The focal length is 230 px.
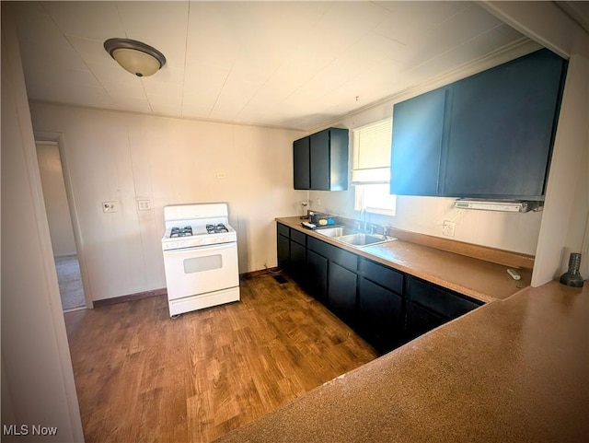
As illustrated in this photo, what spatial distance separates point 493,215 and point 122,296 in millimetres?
3908

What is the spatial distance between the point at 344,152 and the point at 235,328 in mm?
2369

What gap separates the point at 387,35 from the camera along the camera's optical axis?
1.31m

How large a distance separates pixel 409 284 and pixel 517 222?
810 mm

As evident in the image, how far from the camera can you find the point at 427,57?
5.09 ft

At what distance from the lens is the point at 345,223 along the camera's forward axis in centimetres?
303

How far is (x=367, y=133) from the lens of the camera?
8.39 feet

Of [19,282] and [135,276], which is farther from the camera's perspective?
[135,276]

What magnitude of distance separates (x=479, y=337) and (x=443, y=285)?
54 cm

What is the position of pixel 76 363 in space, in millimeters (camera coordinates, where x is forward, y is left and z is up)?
(1873, 1786, -1163)

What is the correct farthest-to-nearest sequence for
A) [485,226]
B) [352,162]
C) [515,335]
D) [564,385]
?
[352,162] → [485,226] → [515,335] → [564,385]

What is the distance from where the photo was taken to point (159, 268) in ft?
9.96

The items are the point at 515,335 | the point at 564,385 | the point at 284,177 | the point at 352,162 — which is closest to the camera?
the point at 564,385

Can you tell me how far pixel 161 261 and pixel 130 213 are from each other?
716mm

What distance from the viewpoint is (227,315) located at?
2.54 metres

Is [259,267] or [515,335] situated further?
[259,267]

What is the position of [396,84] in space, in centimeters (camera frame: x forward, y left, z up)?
(196, -87, 118)

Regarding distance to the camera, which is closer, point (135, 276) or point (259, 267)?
point (135, 276)

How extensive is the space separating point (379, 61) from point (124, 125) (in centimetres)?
280

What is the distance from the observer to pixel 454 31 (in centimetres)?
129

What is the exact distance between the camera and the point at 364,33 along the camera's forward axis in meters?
1.29

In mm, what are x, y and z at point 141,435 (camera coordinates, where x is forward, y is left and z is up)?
(1339, 899, -1252)

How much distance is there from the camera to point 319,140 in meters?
2.92
